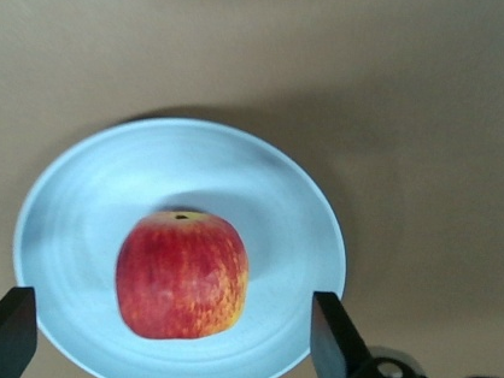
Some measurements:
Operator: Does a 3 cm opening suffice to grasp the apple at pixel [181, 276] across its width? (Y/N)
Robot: N
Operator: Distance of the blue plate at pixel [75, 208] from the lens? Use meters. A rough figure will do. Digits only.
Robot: 0.29
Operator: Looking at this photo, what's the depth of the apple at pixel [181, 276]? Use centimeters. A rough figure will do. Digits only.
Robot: 22
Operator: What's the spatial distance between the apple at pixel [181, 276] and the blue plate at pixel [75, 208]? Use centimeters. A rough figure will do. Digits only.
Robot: 10
